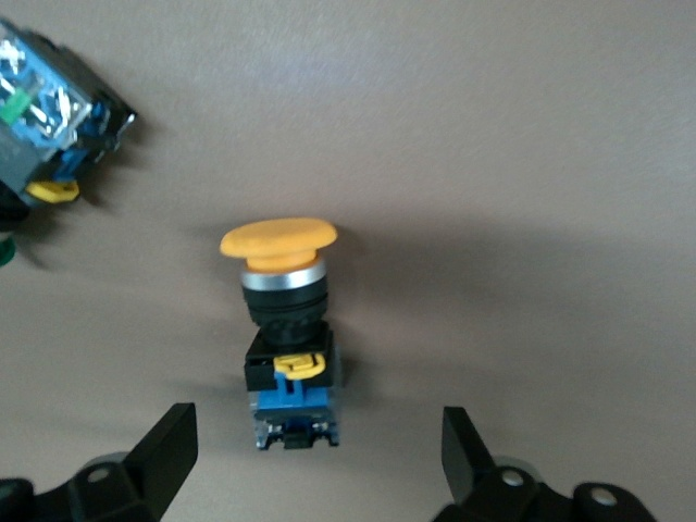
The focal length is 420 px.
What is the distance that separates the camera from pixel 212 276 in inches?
6.64

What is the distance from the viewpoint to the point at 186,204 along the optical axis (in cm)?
16.2

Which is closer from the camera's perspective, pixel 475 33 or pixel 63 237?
pixel 475 33

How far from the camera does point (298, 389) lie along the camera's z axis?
5.65 inches

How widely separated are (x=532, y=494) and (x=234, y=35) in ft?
0.542

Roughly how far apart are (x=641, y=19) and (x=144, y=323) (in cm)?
21.7

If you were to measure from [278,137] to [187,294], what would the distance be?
73 mm

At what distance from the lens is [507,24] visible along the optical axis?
143mm

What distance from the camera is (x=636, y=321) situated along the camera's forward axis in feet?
0.556

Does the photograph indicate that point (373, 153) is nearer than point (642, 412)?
Yes

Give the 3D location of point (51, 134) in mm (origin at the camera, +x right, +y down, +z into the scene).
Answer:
(-90, -39, 126)

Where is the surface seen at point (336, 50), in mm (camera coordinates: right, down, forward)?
(-5, -74, 146)

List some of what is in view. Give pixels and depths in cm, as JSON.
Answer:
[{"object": "button", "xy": [284, 325], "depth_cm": 14.2}]

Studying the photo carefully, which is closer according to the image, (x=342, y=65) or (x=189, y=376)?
(x=342, y=65)

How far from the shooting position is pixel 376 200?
160 mm

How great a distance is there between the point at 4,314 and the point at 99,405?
54mm

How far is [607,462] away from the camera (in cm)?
18.6

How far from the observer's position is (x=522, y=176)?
156 mm
